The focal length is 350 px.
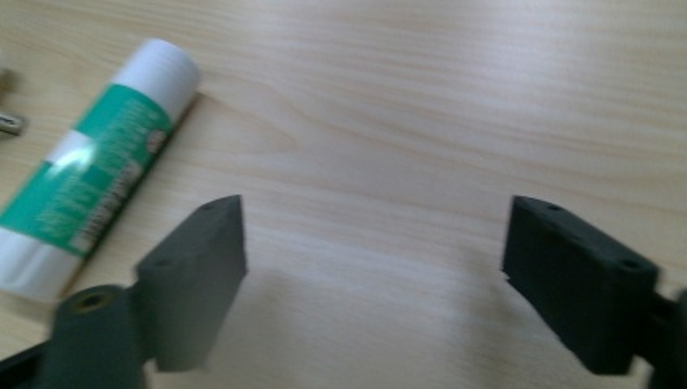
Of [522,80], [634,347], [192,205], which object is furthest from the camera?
[522,80]

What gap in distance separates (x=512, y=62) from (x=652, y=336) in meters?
0.131

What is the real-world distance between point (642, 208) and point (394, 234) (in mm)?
88

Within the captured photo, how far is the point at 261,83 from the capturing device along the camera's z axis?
157 mm

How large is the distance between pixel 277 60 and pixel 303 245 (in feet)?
0.304

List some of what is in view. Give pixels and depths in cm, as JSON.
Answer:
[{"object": "glue stick", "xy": [98, 190], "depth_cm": 11.2}]

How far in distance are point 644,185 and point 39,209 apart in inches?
7.84

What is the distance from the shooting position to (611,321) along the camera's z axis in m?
0.062

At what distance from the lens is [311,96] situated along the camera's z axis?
15.3 centimetres

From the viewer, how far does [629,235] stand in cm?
11.7

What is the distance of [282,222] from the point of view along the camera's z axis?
0.124m

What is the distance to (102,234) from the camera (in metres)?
0.124

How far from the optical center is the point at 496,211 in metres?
0.123

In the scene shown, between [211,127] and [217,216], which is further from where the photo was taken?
[211,127]

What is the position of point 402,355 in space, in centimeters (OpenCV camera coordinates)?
(1.7, 4.7, 10.2)

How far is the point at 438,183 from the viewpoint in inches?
5.10

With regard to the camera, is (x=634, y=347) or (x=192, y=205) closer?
(x=634, y=347)

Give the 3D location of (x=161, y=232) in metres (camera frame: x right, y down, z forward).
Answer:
(-0.064, 0.014, 0.124)
